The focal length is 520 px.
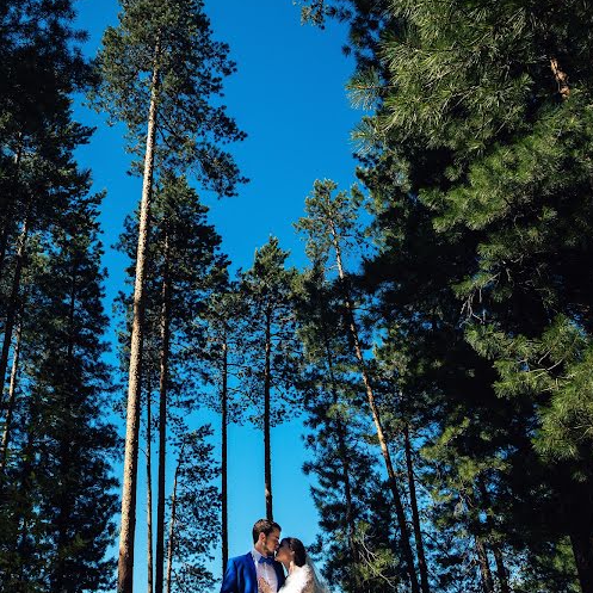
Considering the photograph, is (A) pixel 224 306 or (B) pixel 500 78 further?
(A) pixel 224 306

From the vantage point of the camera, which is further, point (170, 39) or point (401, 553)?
point (401, 553)

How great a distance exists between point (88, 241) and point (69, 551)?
57.8 feet

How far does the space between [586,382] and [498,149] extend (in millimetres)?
2859

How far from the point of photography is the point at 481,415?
8.58 meters

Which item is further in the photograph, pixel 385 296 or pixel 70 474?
pixel 385 296

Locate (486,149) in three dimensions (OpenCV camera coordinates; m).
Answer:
(2.57, -1.99, 7.17)

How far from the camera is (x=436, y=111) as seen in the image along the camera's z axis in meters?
4.79

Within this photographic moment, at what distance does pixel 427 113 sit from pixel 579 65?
60.7 inches

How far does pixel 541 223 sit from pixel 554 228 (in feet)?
0.53

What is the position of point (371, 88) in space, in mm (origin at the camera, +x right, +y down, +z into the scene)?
(708, -1962, 4978)

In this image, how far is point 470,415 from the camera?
11699 mm

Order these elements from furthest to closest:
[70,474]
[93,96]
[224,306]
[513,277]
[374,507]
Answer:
[224,306] → [374,507] → [93,96] → [513,277] → [70,474]

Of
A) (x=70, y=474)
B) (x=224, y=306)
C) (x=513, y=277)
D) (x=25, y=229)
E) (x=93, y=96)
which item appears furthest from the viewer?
(x=224, y=306)

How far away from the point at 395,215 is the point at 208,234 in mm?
10307

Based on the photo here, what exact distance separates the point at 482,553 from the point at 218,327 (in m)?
12.6

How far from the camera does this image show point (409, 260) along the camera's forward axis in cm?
836

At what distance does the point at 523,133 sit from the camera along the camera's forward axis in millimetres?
6906

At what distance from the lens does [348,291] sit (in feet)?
35.7

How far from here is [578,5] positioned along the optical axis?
450cm

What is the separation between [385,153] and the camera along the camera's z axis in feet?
41.2

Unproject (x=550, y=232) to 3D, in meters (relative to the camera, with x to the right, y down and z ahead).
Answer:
(3.04, -0.77, 6.34)

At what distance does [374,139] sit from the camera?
16.9ft
